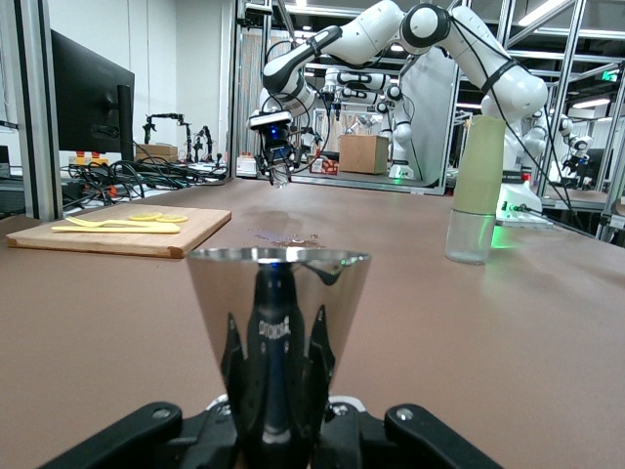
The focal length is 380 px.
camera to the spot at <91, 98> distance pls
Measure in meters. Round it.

1.21 m

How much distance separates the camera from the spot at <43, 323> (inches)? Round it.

13 in

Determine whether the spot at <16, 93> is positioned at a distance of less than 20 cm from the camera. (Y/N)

N

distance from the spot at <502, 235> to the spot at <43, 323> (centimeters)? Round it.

90 cm

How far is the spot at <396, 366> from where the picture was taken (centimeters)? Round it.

30 cm

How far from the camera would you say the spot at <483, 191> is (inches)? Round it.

23 in

